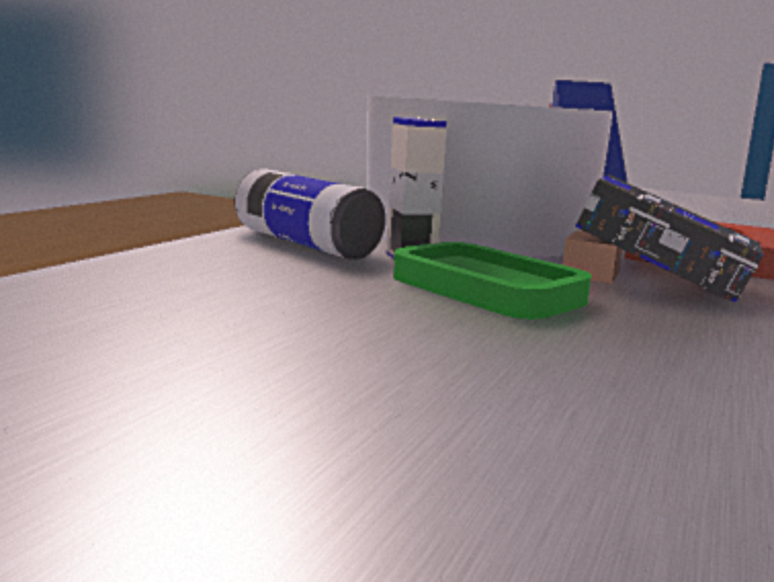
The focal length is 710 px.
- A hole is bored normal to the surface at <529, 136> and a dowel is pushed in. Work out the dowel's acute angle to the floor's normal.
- 88°
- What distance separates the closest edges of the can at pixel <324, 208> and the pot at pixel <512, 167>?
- 4.0 centimetres
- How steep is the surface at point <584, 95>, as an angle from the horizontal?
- 37°
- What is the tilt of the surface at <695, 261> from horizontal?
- 90°
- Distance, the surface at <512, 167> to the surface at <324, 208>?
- 14.9 centimetres
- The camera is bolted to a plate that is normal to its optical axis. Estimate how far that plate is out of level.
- 75°
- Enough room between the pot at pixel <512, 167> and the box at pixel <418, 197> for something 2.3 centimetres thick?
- no
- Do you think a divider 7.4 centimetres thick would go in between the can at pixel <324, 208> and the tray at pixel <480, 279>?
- no
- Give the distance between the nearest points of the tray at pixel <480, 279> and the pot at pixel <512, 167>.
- 3.8 centimetres
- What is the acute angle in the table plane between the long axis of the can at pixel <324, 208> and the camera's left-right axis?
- 47°
